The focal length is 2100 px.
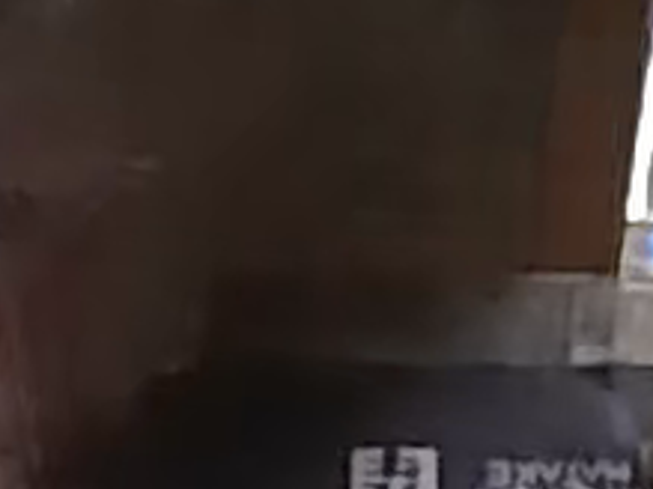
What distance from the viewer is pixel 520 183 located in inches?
38.67

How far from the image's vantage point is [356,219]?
968 mm

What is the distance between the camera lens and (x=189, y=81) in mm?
985

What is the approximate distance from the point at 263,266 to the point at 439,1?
0.491 feet

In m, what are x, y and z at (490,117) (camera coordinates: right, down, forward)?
(0.075, -0.058, 0.958)

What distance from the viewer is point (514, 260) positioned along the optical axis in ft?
3.250

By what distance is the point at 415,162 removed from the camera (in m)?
0.965

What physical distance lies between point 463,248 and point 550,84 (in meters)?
0.086

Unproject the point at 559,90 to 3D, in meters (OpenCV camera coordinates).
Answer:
(0.108, -0.071, 0.974)

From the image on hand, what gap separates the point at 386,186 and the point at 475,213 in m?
0.043

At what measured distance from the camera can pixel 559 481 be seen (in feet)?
3.078

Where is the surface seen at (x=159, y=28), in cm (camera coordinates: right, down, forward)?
(-7.5, -9.8, 96.5)

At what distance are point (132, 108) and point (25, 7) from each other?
0.069 metres

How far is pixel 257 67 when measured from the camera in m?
0.963

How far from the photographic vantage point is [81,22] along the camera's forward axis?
3.193ft

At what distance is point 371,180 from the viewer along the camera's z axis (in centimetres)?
96.6
